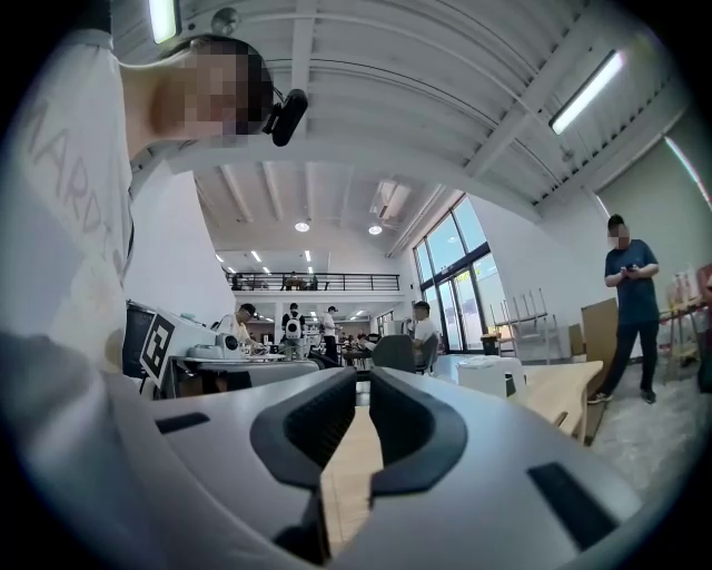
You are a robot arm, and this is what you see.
The camera sees the kettle at (490, 377) at a depth of 0.4 m.
From the lens, point (455, 279) is about 4.9 m away.
The camera is separated from point (431, 138) by 1.4 m.
Of point (299, 153) and point (444, 243), the camera is closer to point (299, 153).
Going straight from the kettle at (490, 377) to point (299, 153) covers 1.9 m.
Point (265, 217) is farther from the camera than point (375, 200) by 1.2 m.
The direct distance between point (431, 138) and point (444, 243) works out to 4.5 m.
Point (398, 304) appears at a camera distance of 7.9 m.
